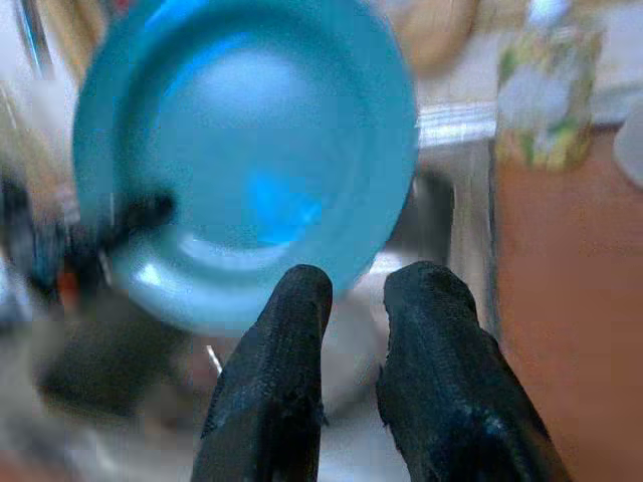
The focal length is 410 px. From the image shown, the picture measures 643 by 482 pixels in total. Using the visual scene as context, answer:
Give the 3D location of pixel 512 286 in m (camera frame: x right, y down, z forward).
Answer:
(0.126, 0.032, 0.263)

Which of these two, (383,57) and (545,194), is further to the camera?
(545,194)

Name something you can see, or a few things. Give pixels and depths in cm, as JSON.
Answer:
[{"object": "blue plate", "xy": [252, 172], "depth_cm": 26.1}]

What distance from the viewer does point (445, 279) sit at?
0.09 meters

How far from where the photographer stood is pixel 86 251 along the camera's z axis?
0.25 metres

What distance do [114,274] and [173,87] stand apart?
0.13 metres

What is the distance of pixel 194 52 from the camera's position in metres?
0.26

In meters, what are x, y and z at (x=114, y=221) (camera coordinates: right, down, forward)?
(-0.137, -0.011, 0.267)

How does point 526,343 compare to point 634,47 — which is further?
point 634,47

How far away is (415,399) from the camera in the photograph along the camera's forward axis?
6.7 cm

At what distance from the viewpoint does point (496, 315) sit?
0.805ft

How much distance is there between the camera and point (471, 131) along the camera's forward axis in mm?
479

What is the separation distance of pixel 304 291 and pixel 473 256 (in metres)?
0.23

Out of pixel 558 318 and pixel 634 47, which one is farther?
pixel 634 47

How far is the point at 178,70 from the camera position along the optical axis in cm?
27.0

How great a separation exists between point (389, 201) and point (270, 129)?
0.09 metres

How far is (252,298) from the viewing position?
0.26 m

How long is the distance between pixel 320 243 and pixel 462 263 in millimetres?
110
